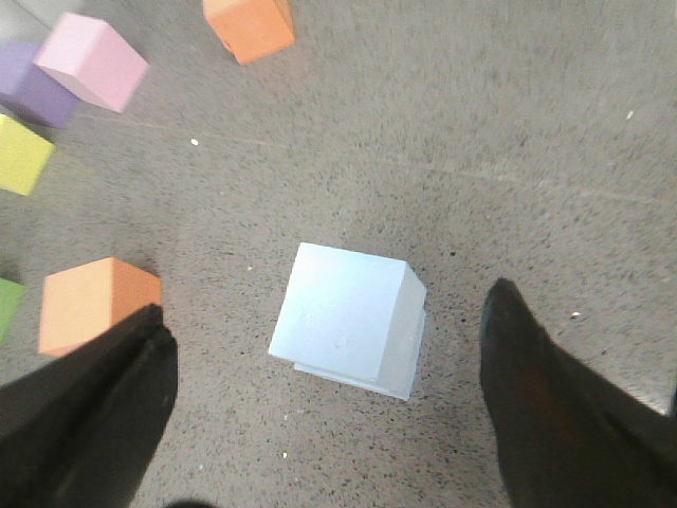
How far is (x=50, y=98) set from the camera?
0.525 metres

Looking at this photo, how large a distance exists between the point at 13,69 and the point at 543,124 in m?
0.488

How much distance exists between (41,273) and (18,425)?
48.2cm

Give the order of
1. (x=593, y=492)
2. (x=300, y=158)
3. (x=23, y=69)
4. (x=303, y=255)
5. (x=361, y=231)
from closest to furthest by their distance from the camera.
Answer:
1. (x=593, y=492)
2. (x=303, y=255)
3. (x=361, y=231)
4. (x=300, y=158)
5. (x=23, y=69)

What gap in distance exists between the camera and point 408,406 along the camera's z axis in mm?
337

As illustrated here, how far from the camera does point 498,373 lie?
0.103 metres

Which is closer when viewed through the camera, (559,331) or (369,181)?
(559,331)

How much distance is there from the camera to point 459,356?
1.111 feet

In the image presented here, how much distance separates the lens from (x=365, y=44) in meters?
0.455

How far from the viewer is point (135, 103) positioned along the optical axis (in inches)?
20.60

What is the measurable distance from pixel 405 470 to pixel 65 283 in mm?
277

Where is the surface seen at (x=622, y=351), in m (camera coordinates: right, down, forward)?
(0.168, 0.072, 0.311)

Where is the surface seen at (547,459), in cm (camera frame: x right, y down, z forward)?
(3.4, 3.7, 8.5)

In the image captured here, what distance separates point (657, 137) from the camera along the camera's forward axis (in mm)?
348

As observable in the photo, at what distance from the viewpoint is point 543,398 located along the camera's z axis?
86 millimetres

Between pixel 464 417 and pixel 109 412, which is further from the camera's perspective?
pixel 464 417

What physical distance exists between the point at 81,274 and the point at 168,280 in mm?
68

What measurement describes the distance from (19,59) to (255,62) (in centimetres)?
23.4

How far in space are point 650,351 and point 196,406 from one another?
30.5 centimetres

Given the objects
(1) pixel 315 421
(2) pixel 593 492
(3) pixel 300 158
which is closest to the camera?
(2) pixel 593 492

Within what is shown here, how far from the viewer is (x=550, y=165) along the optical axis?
0.364 m

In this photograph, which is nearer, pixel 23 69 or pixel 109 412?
pixel 109 412

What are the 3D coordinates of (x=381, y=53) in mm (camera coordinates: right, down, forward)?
(36, -152, 447)
